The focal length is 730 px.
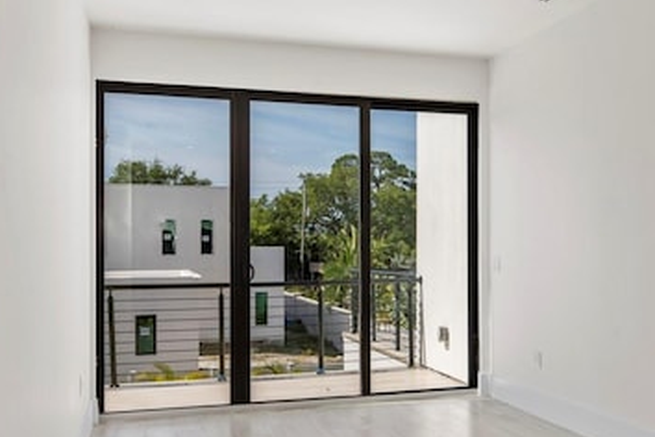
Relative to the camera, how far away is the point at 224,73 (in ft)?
17.3

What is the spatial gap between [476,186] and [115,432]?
3197mm

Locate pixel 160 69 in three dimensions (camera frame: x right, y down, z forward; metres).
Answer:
(-1.16, -1.03, 5.17)

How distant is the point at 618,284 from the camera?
4.13m

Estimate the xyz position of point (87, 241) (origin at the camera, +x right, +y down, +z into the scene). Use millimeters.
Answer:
(-1557, 155, 4806)

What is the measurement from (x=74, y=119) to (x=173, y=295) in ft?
5.20

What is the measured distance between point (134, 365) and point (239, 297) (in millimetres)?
880

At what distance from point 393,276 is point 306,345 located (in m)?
0.86

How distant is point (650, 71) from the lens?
3.92 m

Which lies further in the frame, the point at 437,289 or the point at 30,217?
the point at 437,289

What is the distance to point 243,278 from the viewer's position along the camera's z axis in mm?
5282

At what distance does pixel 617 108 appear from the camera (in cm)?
420

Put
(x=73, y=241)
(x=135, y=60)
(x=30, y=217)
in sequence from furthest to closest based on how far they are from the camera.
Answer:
(x=135, y=60) > (x=73, y=241) > (x=30, y=217)

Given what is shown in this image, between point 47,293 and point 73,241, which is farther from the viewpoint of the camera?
point 73,241

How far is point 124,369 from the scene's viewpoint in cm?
517

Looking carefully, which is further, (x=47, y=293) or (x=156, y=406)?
(x=156, y=406)

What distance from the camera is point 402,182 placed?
5.69m

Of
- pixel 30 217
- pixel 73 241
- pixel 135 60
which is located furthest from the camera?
pixel 135 60

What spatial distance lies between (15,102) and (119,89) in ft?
9.79

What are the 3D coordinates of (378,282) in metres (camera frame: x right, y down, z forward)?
(0.40, 0.50, 5.61)

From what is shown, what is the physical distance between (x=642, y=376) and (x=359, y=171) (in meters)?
2.57

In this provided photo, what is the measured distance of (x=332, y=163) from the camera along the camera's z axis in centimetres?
554

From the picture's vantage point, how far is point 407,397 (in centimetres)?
554
